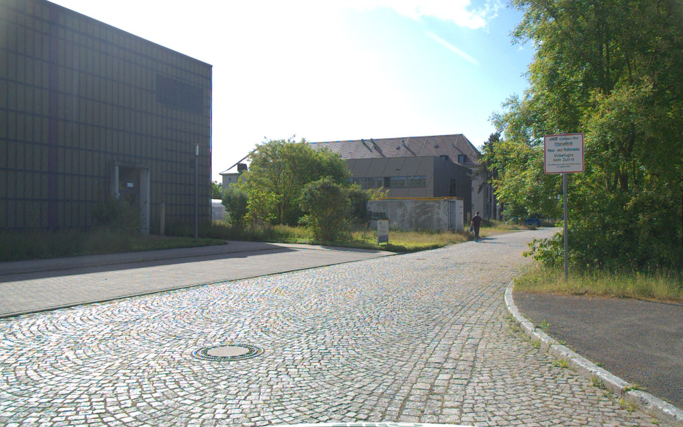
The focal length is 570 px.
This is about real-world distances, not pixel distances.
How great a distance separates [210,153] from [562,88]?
25.8m

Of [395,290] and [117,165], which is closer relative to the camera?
[395,290]

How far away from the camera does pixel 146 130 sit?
31294mm

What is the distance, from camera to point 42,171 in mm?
25436

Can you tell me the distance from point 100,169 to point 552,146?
23.5 meters

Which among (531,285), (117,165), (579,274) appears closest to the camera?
(531,285)

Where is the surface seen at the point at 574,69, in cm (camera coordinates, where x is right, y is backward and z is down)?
(542, -1369, -319)

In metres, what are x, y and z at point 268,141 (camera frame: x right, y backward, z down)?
(-6.05, -44.24, -5.00)

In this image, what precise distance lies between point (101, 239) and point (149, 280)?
26.3 ft

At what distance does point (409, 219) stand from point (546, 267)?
27588mm

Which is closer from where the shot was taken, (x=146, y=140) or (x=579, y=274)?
(x=579, y=274)

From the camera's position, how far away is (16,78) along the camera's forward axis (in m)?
24.3

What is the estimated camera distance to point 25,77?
24.7 meters

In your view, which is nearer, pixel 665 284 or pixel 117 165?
pixel 665 284

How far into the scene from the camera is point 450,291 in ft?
37.7

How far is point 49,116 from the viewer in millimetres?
25756

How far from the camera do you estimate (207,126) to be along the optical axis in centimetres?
3607

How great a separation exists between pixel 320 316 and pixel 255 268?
26.3 ft

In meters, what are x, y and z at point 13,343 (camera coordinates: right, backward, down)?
(-3.86, -6.65, 1.47)

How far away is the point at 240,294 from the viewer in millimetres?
10843

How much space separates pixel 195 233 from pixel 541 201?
20.7m

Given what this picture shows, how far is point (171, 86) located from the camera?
33.1m

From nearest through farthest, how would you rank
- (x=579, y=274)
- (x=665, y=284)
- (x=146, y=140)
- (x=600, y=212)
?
(x=665, y=284), (x=579, y=274), (x=600, y=212), (x=146, y=140)
